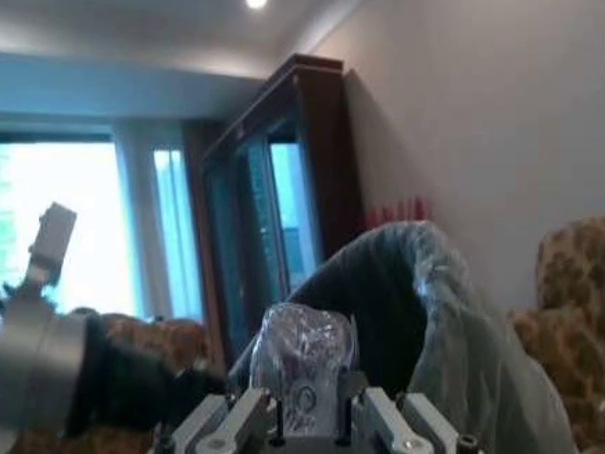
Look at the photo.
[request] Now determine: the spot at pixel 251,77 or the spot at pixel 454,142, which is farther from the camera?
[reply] Seen from the camera, of the spot at pixel 251,77 and the spot at pixel 454,142 the further one is the spot at pixel 251,77.
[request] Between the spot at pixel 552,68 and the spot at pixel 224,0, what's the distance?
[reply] Taking depth into account, the spot at pixel 552,68 and the spot at pixel 224,0 are 205 centimetres apart.
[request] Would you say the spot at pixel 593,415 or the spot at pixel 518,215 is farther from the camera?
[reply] Between the spot at pixel 593,415 and the spot at pixel 518,215, the more distant from the lens is the spot at pixel 518,215.
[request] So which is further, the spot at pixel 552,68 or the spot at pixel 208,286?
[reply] As for the spot at pixel 552,68 and the spot at pixel 208,286, the farther away is the spot at pixel 208,286.
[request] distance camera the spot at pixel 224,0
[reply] The spot at pixel 224,0 has a depth from the camera of 311 centimetres.
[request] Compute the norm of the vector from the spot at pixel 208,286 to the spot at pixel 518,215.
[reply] The segment joining the spot at pixel 208,286 and the spot at pixel 518,215 has a length of 280 centimetres.
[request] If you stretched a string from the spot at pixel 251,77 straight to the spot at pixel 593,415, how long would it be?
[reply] Between the spot at pixel 251,77 and the spot at pixel 593,415, the distance is 289 centimetres.
